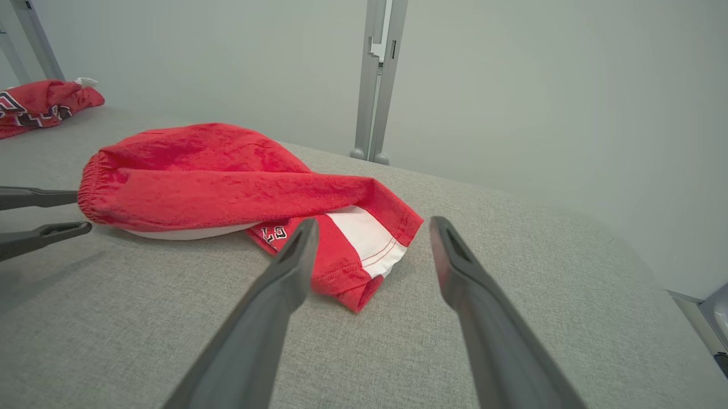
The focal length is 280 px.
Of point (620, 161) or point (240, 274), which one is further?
point (620, 161)

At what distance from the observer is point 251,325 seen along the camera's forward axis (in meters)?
0.07

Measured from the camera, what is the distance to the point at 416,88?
0.63 meters

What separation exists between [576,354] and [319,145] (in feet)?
2.24

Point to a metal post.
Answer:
[370,80]

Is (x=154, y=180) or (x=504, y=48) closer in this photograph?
(x=154, y=180)

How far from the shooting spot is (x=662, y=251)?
27.34 inches

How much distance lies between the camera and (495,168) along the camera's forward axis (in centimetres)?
69.0

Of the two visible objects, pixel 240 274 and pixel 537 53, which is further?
pixel 537 53

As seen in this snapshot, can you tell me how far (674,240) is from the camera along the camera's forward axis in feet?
2.19

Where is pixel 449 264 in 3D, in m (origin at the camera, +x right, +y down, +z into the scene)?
(0.025, 0.018, 0.084)

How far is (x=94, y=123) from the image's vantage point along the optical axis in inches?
17.02

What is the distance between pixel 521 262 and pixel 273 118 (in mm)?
681

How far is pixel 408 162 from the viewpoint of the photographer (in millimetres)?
740

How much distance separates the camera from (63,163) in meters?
0.33

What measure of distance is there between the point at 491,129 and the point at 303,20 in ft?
1.59

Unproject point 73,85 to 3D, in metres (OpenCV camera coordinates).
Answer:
(-0.453, -0.185, 0.411)

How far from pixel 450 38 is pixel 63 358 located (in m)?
0.70
